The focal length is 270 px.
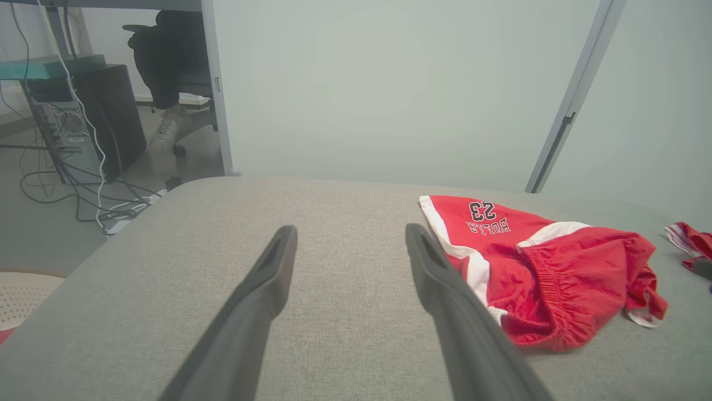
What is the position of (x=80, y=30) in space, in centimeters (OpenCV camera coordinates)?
(-221.2, -148.0, 203.7)

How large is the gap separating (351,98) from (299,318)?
2.176 feet

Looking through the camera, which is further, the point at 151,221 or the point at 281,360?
the point at 151,221

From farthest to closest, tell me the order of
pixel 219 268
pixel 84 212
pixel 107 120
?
pixel 107 120, pixel 84 212, pixel 219 268

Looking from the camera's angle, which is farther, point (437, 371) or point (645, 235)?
point (645, 235)

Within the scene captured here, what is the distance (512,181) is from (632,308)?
2.265 ft

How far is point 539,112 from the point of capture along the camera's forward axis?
79.4 cm

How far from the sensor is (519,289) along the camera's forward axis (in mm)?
278

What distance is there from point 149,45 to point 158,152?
0.645 m

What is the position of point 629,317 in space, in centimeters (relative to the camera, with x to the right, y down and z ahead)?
(30.9, 11.7, 29.3)

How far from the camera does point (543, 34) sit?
0.689m

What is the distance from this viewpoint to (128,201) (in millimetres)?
1132

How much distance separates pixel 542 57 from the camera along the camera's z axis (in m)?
0.718

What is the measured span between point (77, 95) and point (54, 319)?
126.9 centimetres

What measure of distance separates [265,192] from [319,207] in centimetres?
10.9

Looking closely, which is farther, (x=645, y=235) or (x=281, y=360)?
(x=645, y=235)

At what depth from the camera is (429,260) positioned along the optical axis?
83mm

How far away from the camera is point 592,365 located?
248 mm

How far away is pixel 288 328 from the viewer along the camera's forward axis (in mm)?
255

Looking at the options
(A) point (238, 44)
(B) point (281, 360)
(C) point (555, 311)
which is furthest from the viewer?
(A) point (238, 44)

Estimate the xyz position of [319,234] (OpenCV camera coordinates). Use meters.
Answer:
(-0.049, 0.029, 0.373)

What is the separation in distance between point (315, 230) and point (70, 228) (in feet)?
3.822

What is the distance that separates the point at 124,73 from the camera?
4.537 feet
